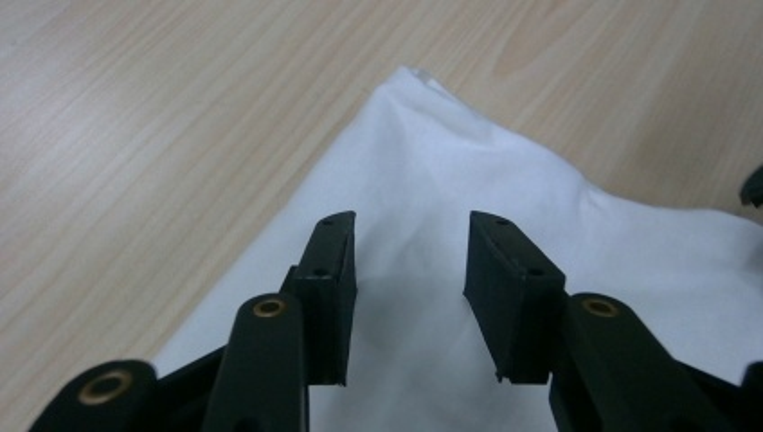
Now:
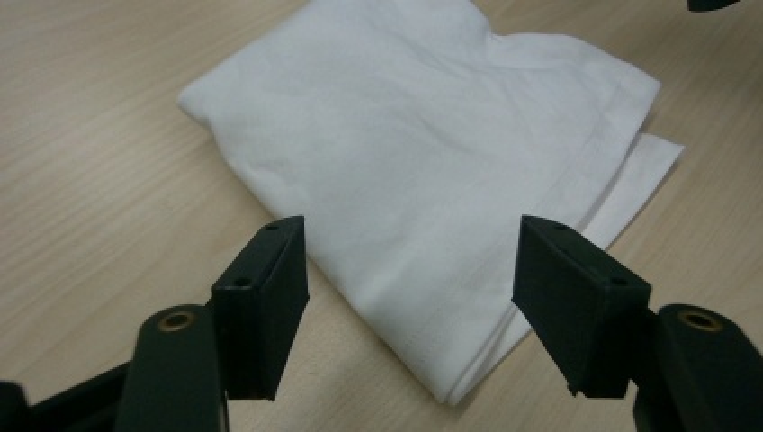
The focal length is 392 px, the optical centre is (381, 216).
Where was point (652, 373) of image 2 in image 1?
on the gripper
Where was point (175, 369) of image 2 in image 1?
on the gripper
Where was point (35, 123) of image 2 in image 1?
out of view
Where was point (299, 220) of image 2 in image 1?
on the gripper
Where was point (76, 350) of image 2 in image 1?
out of view
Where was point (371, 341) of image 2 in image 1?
out of view
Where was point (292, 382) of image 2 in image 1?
out of view
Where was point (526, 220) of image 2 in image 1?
on the gripper
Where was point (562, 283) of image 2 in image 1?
on the gripper
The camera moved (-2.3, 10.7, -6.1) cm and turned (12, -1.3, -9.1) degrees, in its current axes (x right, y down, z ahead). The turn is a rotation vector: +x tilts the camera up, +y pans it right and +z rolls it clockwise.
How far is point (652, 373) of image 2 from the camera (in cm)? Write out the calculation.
In image 1: it moves with the camera, so can't triangulate
Depth ≈ 6.5 cm
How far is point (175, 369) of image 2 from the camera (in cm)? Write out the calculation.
In image 1: it moves with the camera, so can't triangulate
Depth ≈ 5.5 cm
